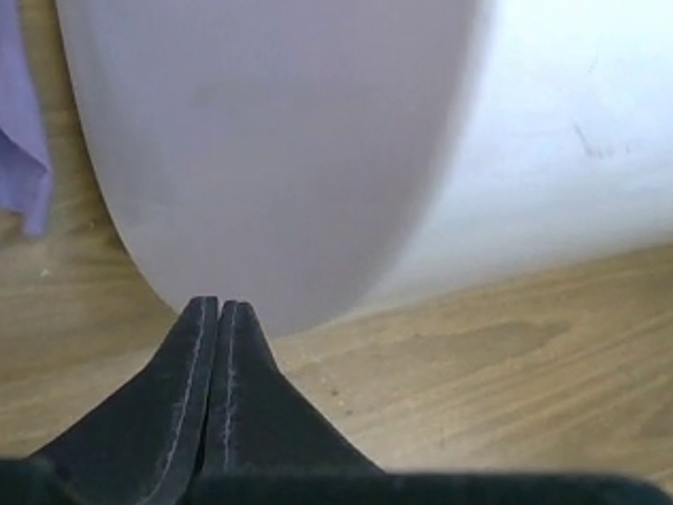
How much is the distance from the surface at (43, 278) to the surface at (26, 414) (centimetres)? approximately 4.9 centimetres
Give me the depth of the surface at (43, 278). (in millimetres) approximately 300 millimetres
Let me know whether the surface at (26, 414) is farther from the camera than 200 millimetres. yes
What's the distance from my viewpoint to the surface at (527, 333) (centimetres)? approximately 41.7 centimetres
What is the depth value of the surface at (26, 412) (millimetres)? approximately 293 millimetres
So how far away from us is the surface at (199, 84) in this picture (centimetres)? approximately 19.0 centimetres
